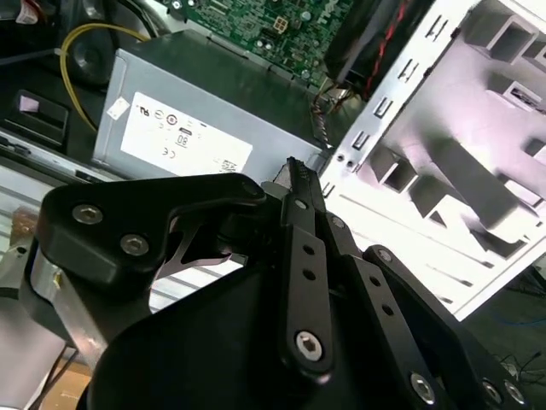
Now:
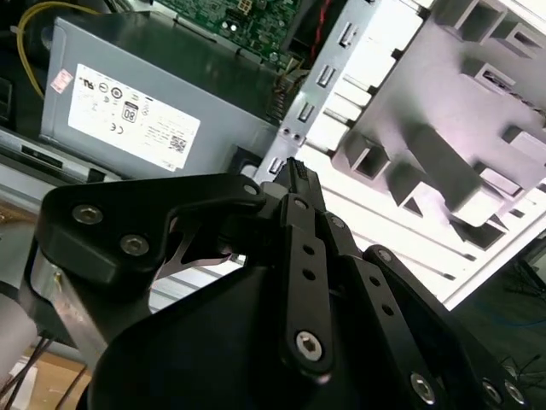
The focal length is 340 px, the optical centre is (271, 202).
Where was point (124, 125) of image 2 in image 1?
[177, 150]
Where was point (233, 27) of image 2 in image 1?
[267, 46]
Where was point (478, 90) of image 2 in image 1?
[504, 107]
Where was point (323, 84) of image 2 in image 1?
[380, 114]
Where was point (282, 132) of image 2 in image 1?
[336, 159]
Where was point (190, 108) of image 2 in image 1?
[243, 134]
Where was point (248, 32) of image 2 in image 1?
[281, 50]
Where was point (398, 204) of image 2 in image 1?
[424, 216]
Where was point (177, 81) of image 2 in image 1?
[233, 109]
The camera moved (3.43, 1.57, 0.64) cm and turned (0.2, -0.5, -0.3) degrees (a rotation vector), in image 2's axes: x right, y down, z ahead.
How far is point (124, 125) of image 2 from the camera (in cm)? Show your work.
Match in image 1: (177, 150)
Lens distortion: small
Without the rotation = (177, 150) rotated by (-0.2, 0.5, 0.3) degrees = (181, 151)
Disparity in x = 181 - 124 = 57 px
Pixels from centre = 181 - 271 = -90 px
Depth = (focal length * move right - pixels from centre * move ahead) / disparity = (340 * 3.43 - (-90) * 0.64) / 57 = (1166.2 - (-57.6)) / 57 = 1223.8 / 57 = 21.5 cm
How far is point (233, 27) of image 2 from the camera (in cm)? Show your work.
Match in image 1: (267, 46)
Lens distortion: small
Without the rotation = (267, 46) rotated by (-0.2, 0.5, 0.3) degrees = (271, 47)
Disparity in x = 271 - 233 = 38 px
Pixels from centre = 271 - 271 = 0 px
Depth = (focal length * move right - pixels from centre * move ahead) / disparity = (340 * 3.43 - 0 * 0.64) / 38 = (1166.2 - 0) / 38 = 1166.2 / 38 = 30.7 cm
